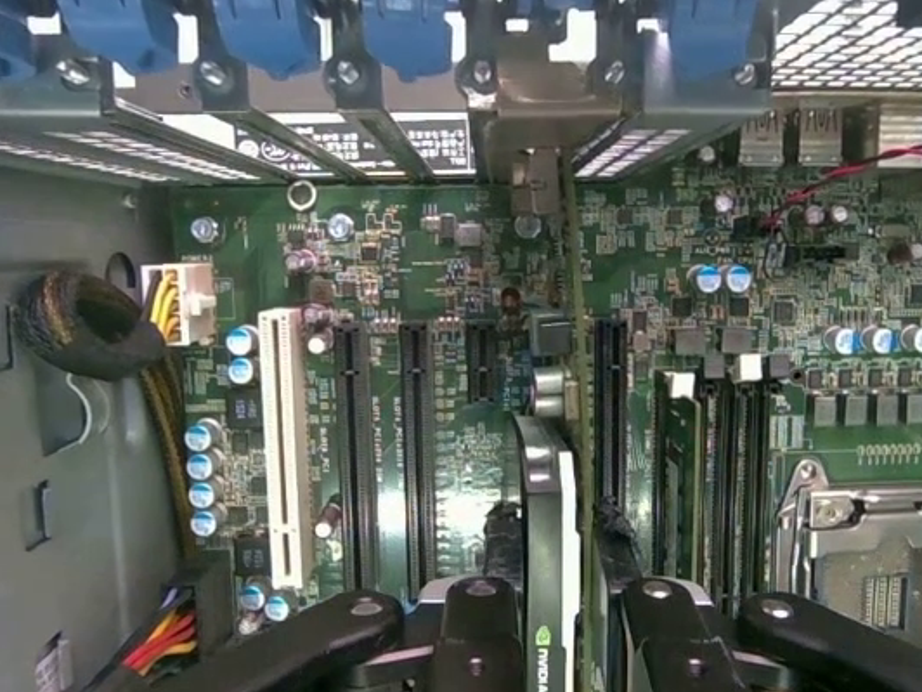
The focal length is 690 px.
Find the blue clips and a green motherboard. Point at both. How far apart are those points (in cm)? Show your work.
Blue clips: pixel (411, 13), depth ≈ 9.0 cm
Green motherboard: pixel (836, 273), depth ≈ 22.1 cm
Difference across the image ≈ 12.0 cm
Depth difference = 22.1 - 9.0 = 13.1 cm
Straight-line distance = sqrt(difference across the image^2 + depth difference^2) = sqrt(12.0^2 + 13.1^2) = 17.8 cm
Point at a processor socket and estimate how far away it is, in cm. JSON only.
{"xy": [884, 550], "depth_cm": 22.9}
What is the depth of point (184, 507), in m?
0.219
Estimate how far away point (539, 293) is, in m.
0.218
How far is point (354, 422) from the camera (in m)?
0.219
